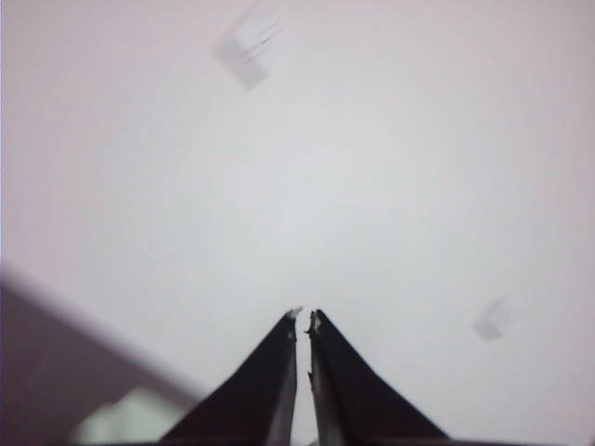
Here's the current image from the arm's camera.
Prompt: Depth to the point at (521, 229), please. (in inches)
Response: About 32 in.

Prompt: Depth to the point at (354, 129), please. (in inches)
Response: About 28 in.

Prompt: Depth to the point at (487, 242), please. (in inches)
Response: About 32 in.

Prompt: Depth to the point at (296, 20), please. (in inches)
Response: About 26 in.

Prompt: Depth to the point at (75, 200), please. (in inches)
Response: About 25 in.

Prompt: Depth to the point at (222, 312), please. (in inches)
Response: About 28 in.

